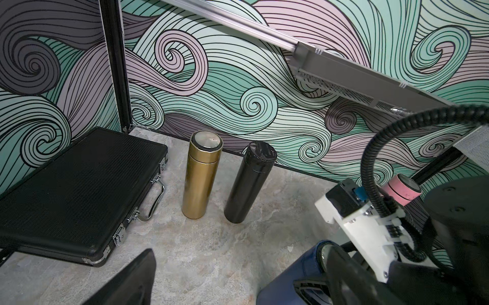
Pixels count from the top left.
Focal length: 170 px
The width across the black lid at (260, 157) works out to 5.8 cm.
